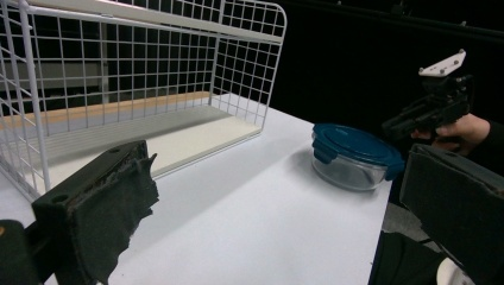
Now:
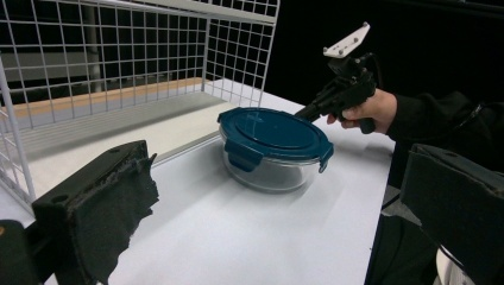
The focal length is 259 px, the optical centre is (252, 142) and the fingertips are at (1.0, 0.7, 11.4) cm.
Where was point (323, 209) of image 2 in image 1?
[325, 223]
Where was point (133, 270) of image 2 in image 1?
[138, 274]
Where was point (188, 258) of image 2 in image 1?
[192, 264]
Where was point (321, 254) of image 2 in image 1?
[322, 267]
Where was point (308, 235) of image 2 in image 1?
[310, 248]
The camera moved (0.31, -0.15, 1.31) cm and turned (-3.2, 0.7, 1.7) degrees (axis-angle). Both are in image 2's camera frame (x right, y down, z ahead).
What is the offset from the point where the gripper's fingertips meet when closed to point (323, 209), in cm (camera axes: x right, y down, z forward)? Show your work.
In image 1: (325, 223)
Lens distortion: small
With the camera's turn undone = (325, 223) rotated by (3.2, -0.7, -1.7) degrees = (323, 205)
Shift in y = 205 − 209 = -4 px, too small to triangulate
Estimated depth ≈ 32.3 cm
Right of the camera ≈ 9.0 cm
Down from the camera ≈ 8.4 cm
Offset = (right, down, depth) − fingertips = (9.0, 8.4, 32.3) − (1.0, 0.7, 11.4) = (8.0, 7.7, 20.9) cm
Between the fingers? no
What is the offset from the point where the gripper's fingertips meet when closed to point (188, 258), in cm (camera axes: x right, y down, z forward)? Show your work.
In image 1: (192, 264)
Lens distortion: small
With the camera's turn undone = (192, 264) rotated by (3.2, -0.7, -1.7) degrees = (194, 249)
Shift in y = 249 − 258 = -9 px, too small to triangulate
Estimated depth ≈ 22.8 cm
Right of the camera = (x − centre x) × depth / focal length = (188 − 252) × 22.8 / 259 = -5.6 cm
Down from the camera = (y − centre y) × depth / focal length = (258 − 142) × 22.8 / 259 = 10.2 cm
Offset = (right, down, depth) − fingertips = (-5.6, 10.2, 22.8) − (1.0, 0.7, 11.4) = (-6.6, 9.5, 11.4) cm
Between the fingers? no
